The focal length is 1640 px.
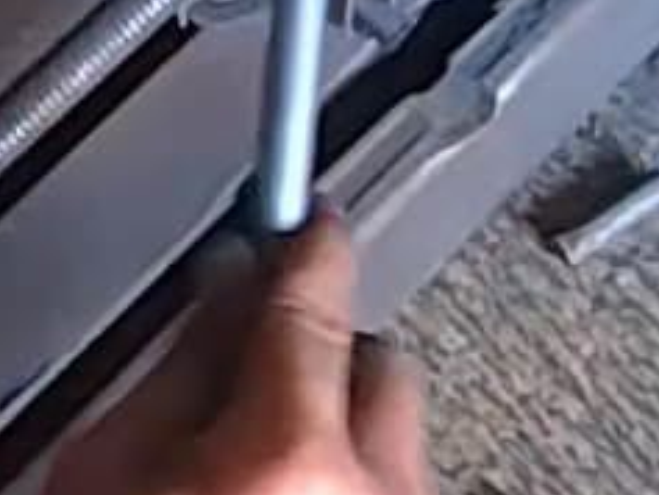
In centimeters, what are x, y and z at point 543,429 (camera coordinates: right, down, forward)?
(7.1, 6.0, 53.9)

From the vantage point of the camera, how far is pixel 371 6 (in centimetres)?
49.7

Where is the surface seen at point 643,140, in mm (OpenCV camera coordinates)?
(109, -37, 567)

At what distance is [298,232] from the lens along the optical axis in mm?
341

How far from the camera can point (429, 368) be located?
0.547 metres

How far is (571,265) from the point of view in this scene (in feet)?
1.809

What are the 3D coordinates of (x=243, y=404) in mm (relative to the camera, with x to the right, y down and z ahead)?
(-16, 30, 310)

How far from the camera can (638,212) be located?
549mm

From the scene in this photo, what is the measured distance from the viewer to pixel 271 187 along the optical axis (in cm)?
34.5

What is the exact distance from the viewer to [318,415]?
307 mm

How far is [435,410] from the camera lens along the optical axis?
1.779 feet

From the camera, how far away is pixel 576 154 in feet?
1.861
